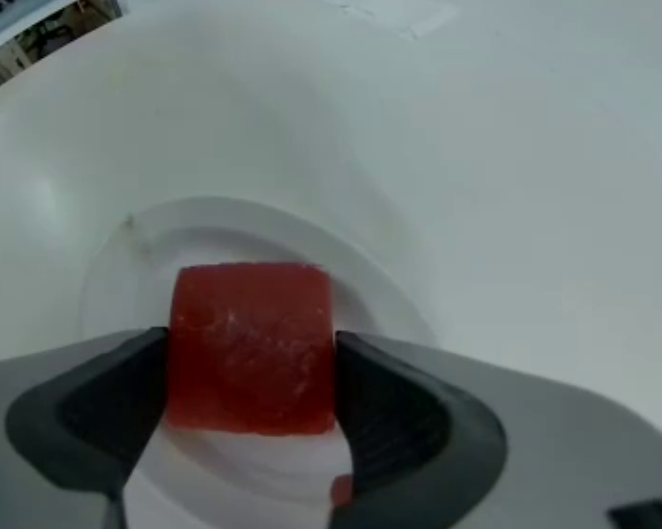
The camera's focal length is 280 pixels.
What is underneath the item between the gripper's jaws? A white plate
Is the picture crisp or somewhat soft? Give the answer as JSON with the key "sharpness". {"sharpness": "somewhat soft"}
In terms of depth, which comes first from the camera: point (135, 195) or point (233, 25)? point (135, 195)
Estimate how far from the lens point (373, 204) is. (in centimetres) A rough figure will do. 16
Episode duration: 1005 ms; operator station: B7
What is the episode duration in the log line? The episode duration is 1005 ms.
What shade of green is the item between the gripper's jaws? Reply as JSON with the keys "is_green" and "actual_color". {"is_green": false, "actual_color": "red"}
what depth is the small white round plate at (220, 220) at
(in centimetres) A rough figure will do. 14
